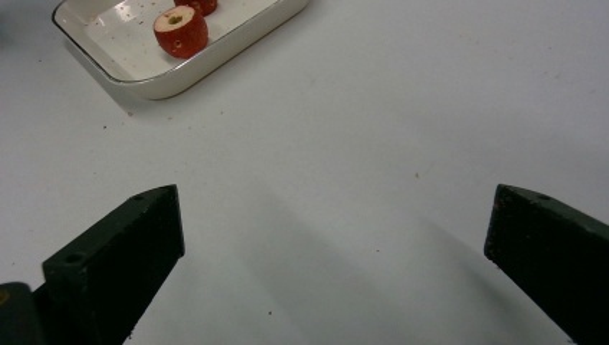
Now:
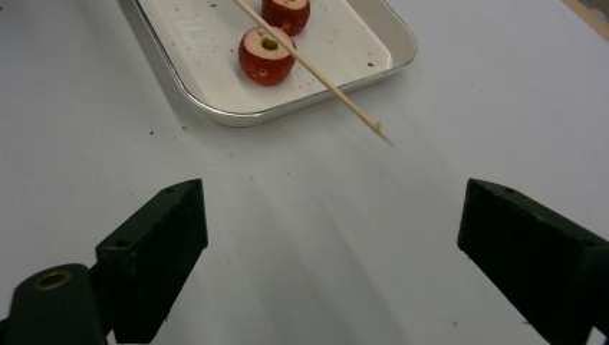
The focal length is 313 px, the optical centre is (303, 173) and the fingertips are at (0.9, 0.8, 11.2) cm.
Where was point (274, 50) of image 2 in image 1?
[180, 21]
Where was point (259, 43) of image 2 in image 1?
[166, 23]
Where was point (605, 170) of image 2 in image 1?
out of view
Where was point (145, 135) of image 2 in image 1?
[99, 130]
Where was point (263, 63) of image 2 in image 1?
[173, 35]
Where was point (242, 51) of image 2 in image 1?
[156, 35]
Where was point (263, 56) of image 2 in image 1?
[170, 29]
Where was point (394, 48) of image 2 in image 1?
out of view
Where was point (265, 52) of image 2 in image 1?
[171, 26]
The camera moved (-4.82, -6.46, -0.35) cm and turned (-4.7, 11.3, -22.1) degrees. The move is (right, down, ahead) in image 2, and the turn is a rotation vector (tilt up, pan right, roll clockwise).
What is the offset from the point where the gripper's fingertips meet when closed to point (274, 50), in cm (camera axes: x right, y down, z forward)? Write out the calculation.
In image 1: (180, 21)
Lens distortion: small
Corrected for the turn = (180, 21) rotated by (4.7, -11.3, 22.1) degrees = (179, -80)
Disparity in y = -80 − 50 = -130 px
Pixels from centre = -80 − 173 = -253 px
Depth = (focal length × move down − pixels from centre × move ahead) ÷ disparity = (313 × (-6.46) − (-253) × (-0.35)) ÷ (-130) = (-2021.98 − 88.55) ÷ (-130) = -2110.53 ÷ (-130) = 16.2 cm
Right of the camera = (x − centre x) × depth ÷ focal length = (274 − 303) × 16.2 ÷ 313 = -1.5 cm
Down from the camera = (y − centre y) × depth ÷ focal length = (50 − 173) × 16.2 ÷ 313 = -6.4 cm
From the fingertips = (right, down, depth) − fingertips = (-1.5, -6.4, 16.2) − (0.9, 0.8, 11.2) = (-2.4, -7.2, 5.0) cm
Between the fingers? no
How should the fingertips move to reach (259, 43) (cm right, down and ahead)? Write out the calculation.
In image 1: (166, 23)
Lens distortion: small
Corrected for the turn = (166, 23) rotated by (4.7, -11.3, 22.1) degrees = (162, -87)
Disparity in y = -87 − 43 = -130 px
Pixels from centre = -87 − 173 = -260 px
Depth = (focal length × move down − pixels from centre × move ahead) ÷ disparity = (313 × (-6.46) − (-260) × (-0.35)) ÷ (-130) = (-2021.98 − 91) ÷ (-130) = -2112.98 ÷ (-130) = 16.3 cm
Right of the camera = (x − centre x) × depth ÷ focal length = (259 − 303) × 16.3 ÷ 313 = -2.3 cm
Down from the camera = (y − centre y) × depth ÷ focal length = (43 − 173) × 16.3 ÷ 313 = -6.8 cm
From the fingertips = (right, down, depth) − fingertips = (-2.3, -6.8, 16.3) − (0.9, 0.8, 11.2) = (-3.2, -7.6, 5.1) cm
Between the fingers? no
